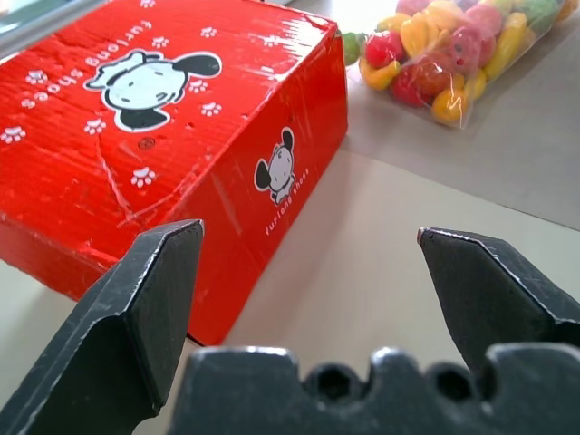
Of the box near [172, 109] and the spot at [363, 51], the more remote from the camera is the spot at [363, 51].
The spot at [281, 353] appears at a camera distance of 5.6 cm.
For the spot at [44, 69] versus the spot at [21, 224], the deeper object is the spot at [44, 69].
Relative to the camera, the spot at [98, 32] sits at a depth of 21.3 cm.
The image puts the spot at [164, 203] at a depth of 13.8 cm.
